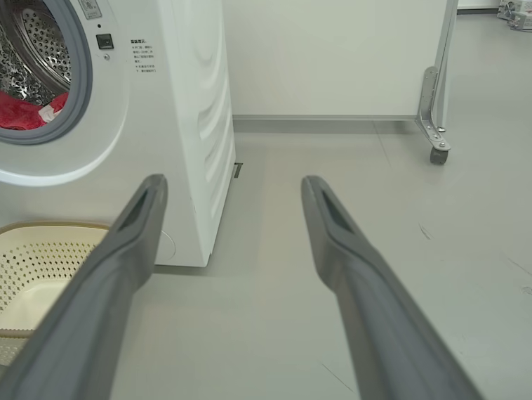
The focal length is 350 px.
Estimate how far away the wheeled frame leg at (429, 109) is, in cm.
100.8
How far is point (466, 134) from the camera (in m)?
1.08
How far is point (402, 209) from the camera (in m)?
0.82
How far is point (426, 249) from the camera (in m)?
0.71
